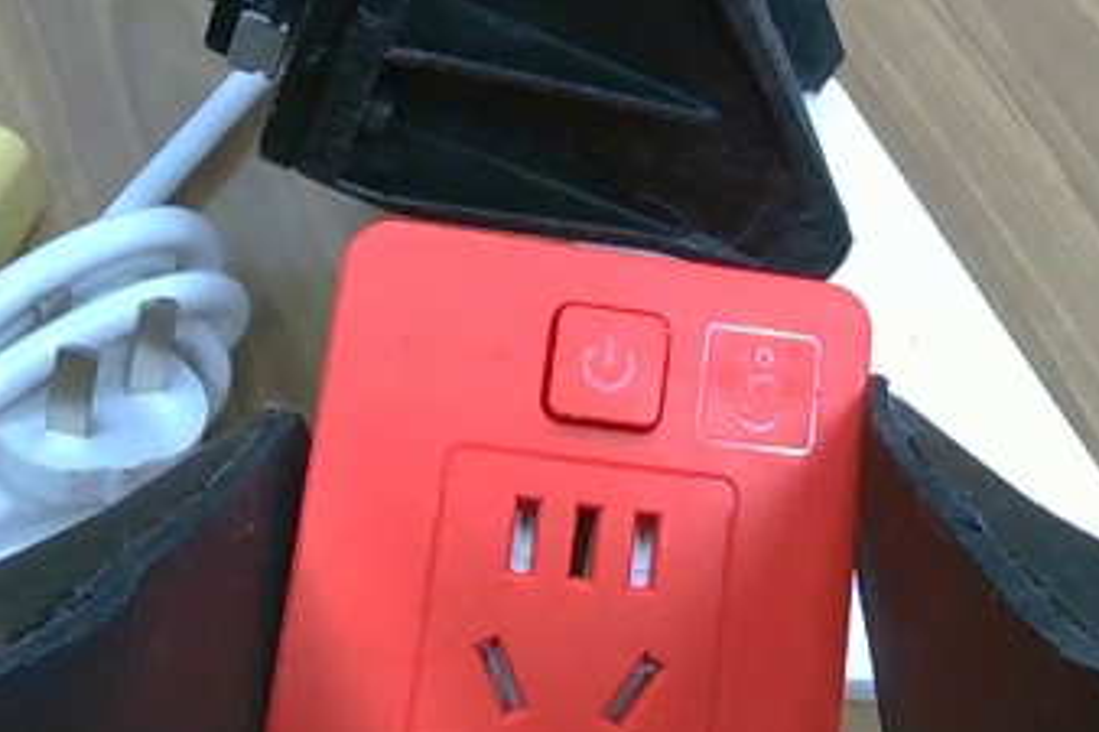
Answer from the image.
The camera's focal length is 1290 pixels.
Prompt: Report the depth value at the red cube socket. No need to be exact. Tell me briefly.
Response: About 13 centimetres from the camera.

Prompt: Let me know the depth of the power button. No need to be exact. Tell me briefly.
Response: Estimated at 14 centimetres.

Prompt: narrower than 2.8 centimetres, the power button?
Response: Yes

